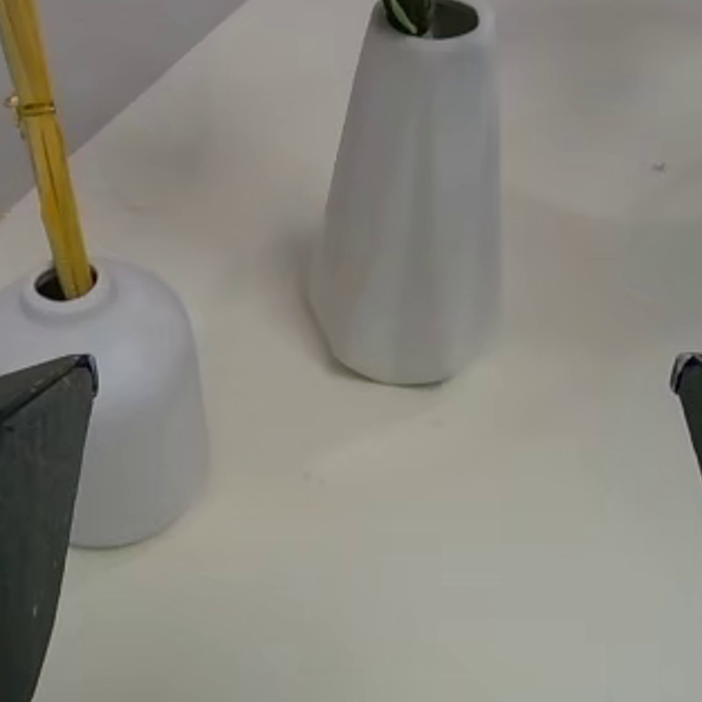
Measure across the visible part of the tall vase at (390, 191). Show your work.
True span ≈ 5.9 cm
Edges: (330, 191), (499, 191)
Span in the image = 499 − 330 = 169 px
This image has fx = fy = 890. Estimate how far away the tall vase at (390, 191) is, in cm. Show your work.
Distance = focal length × true span ÷ span in the image = 890 × 5.9 ÷ 169 = 31.1 cm
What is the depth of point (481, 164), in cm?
30.0
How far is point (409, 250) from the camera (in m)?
0.307
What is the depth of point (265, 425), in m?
0.341
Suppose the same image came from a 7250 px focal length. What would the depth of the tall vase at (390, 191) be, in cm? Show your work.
Distance = focal length × true span ÷ span in the image = 7250 × 5.9 ÷ 169 = 253.1 cm
